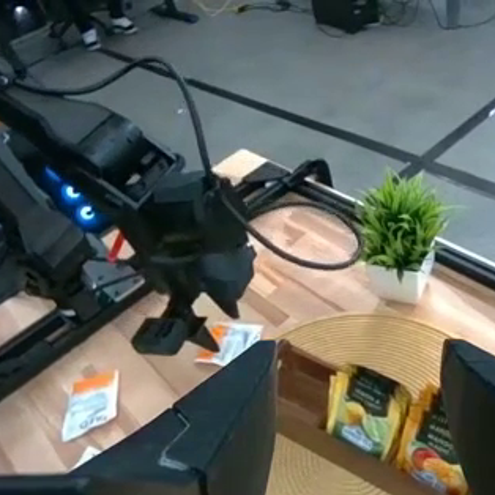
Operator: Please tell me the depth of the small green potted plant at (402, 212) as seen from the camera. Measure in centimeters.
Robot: Around 56.0 cm.
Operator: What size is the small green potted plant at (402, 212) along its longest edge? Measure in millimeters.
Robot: Around 149 mm.
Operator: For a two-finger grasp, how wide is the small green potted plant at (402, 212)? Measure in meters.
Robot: Around 0.080 m.
